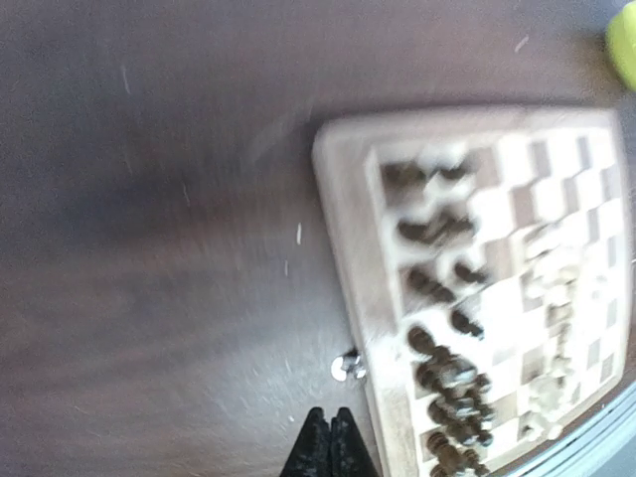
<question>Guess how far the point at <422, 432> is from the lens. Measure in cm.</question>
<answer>Somewhere near 20.4 cm.</answer>
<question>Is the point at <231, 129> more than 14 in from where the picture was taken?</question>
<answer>No.</answer>
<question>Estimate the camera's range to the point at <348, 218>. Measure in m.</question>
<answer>About 0.180 m.</answer>
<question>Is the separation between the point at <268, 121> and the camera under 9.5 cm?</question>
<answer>No.</answer>
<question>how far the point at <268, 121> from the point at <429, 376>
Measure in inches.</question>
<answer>They're about 7.3 in apart.</answer>
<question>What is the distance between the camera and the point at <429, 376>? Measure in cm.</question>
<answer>Close to 19.4 cm.</answer>
